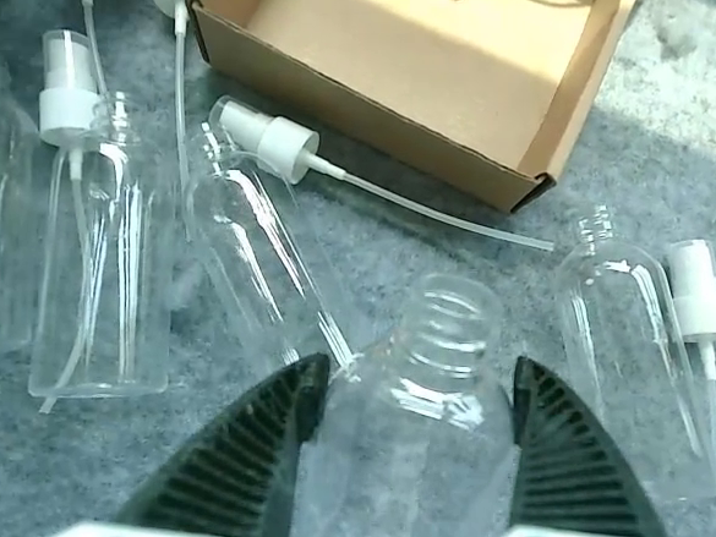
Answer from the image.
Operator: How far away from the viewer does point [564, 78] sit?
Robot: ~25.2 cm
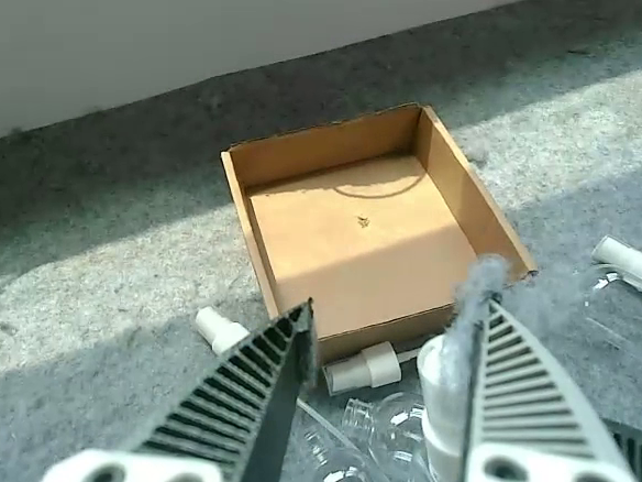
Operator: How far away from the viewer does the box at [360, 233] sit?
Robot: ~33.9 cm
